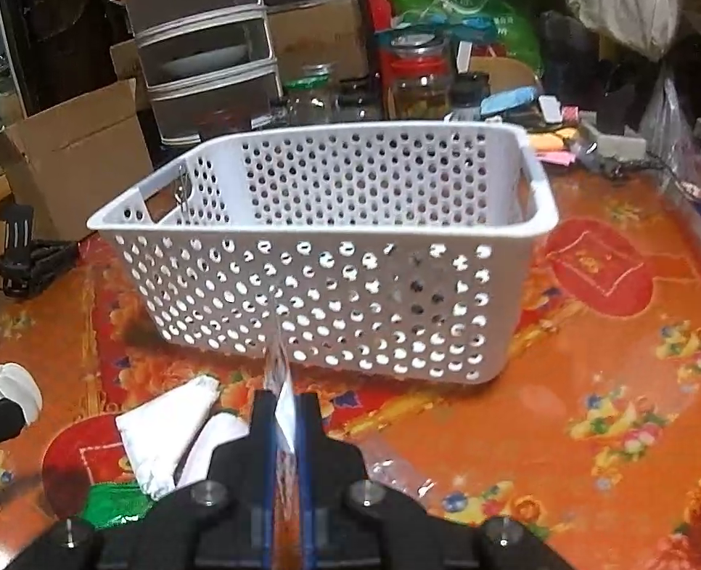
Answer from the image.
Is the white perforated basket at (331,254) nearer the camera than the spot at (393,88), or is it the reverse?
The white perforated basket at (331,254) is the nearer one.

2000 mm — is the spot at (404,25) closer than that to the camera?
yes

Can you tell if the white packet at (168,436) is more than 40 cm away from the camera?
no

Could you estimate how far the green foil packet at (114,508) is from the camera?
It's roughly 20.5 cm from the lens.

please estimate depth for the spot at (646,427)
Estimated at 23.1 cm.

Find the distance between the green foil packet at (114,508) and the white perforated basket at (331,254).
About 19.0 cm.

